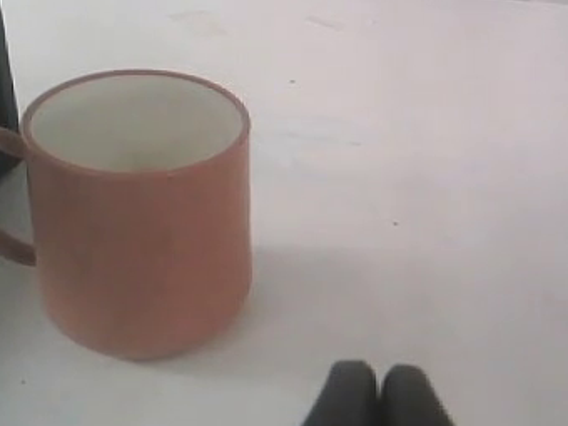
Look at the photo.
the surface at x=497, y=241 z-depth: 41.0 cm.
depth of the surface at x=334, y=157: 47.4 cm.
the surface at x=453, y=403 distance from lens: 32.0 cm.
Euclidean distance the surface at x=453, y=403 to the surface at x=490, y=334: 4.6 cm.
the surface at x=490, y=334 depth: 35.3 cm.
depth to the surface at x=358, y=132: 49.9 cm.
